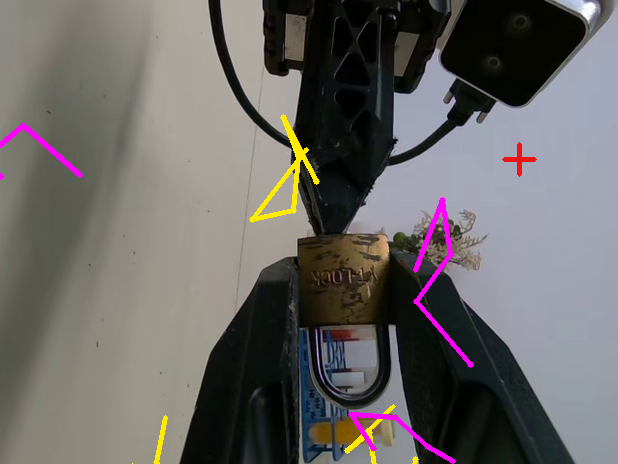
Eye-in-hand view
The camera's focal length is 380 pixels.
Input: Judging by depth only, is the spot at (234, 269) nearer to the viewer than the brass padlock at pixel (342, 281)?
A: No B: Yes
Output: A
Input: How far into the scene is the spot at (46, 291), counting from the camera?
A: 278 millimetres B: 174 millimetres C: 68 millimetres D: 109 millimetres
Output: B
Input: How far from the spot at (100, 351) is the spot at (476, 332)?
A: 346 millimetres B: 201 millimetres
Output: B
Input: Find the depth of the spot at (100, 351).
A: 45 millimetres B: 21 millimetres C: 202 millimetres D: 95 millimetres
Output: C
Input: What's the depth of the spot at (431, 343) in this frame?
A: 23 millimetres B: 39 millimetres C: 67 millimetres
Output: C
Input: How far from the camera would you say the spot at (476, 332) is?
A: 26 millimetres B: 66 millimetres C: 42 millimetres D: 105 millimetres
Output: B
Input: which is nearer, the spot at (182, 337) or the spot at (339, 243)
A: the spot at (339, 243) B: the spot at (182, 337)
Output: A
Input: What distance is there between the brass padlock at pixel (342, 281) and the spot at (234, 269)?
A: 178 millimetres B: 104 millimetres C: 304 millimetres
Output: C
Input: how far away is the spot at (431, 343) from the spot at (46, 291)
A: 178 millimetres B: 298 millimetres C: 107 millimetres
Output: A
